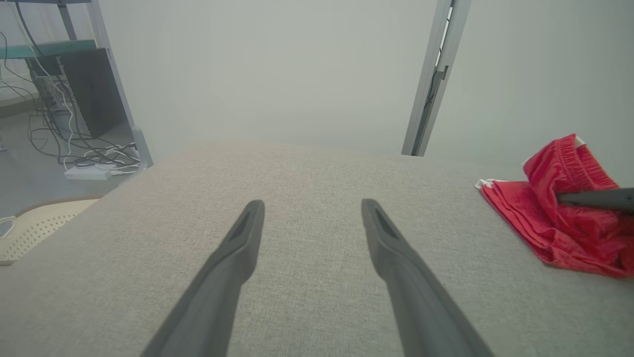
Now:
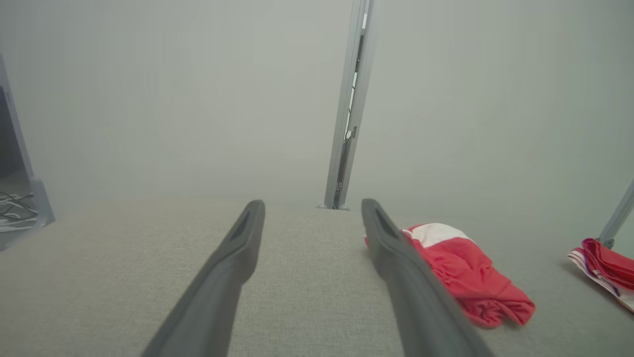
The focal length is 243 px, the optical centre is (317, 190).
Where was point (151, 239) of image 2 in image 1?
[253, 171]
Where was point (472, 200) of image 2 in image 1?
hidden
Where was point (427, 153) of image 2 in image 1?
[531, 100]
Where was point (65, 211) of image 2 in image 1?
[163, 157]
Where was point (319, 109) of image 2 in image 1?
[405, 47]
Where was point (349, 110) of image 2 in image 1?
[440, 49]
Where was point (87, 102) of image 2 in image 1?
[177, 53]
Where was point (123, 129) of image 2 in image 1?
[209, 79]
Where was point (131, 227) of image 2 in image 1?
[234, 162]
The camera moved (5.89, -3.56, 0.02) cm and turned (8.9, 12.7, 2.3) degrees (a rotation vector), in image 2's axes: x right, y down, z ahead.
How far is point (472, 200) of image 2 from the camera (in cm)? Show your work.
Match in image 1: hidden, so can't triangulate
Estimated depth ≈ 79.4 cm
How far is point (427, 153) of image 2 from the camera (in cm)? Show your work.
Match in image 1: (531, 100)
Lens distortion: too large to triangulate
Estimated depth ≈ 73.6 cm
